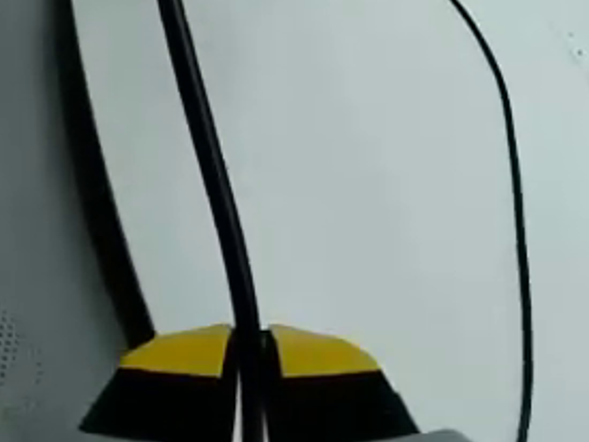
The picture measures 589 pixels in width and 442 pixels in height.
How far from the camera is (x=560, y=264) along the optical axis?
1.108 feet

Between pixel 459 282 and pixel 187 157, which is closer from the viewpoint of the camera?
pixel 187 157

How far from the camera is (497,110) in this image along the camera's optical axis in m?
0.381

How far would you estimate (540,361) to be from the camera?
0.972ft

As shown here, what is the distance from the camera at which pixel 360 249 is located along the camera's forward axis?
0.921 ft

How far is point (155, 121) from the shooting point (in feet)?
0.870

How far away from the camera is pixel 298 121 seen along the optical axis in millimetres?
301

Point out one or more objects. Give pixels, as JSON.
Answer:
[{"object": "black cable", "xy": [183, 69]}]

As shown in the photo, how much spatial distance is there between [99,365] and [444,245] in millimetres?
228

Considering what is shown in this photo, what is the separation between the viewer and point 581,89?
462 mm

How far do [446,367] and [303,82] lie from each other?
22.1 cm

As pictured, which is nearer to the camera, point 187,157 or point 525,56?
point 187,157

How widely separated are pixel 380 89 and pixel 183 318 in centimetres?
22.6

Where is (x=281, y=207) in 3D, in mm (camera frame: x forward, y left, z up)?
(274, 8, 8)

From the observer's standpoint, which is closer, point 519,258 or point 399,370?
point 399,370

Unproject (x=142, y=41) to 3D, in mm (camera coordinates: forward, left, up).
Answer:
(282, 105, 122)

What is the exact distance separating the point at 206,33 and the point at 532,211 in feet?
0.987

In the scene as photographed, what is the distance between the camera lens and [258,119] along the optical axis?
29.1 cm
